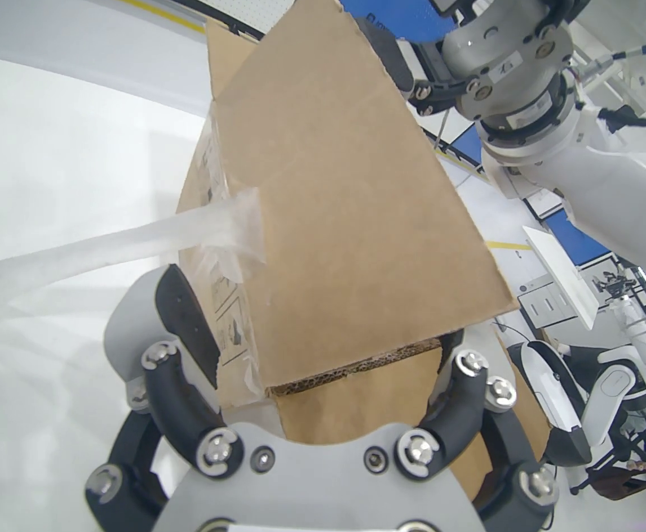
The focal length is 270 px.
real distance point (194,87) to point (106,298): 1.597m
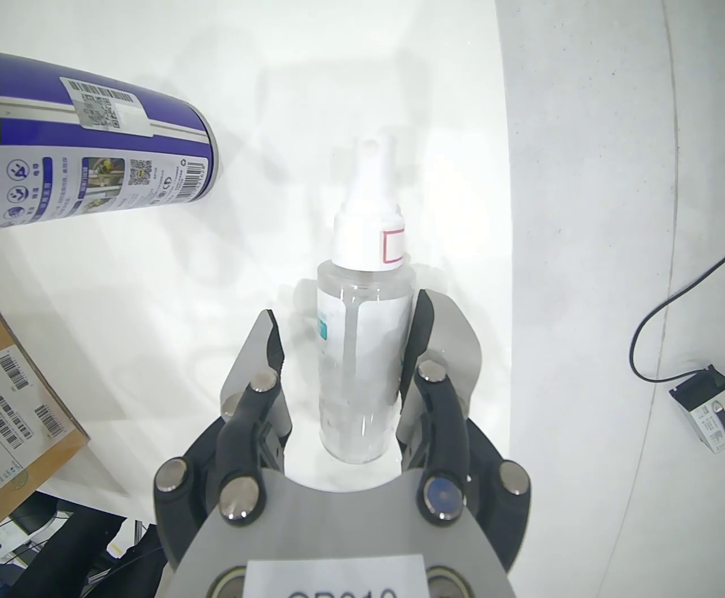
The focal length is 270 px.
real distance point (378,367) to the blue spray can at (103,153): 0.112m
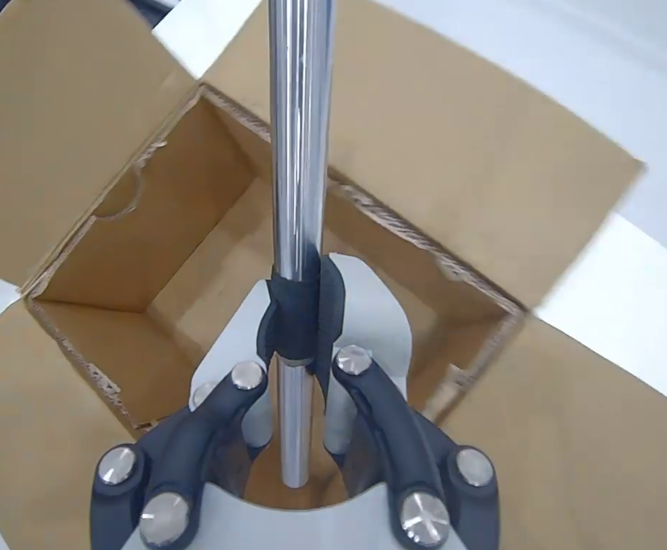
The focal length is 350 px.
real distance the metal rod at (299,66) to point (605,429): 0.235m
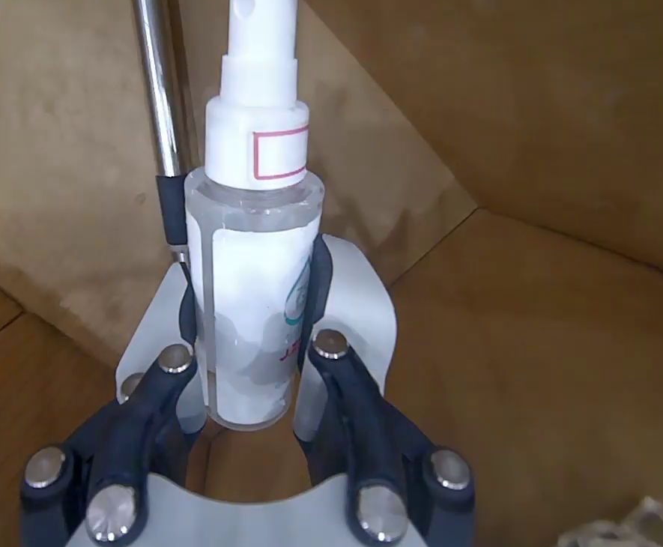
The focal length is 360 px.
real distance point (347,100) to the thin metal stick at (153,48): 0.090m
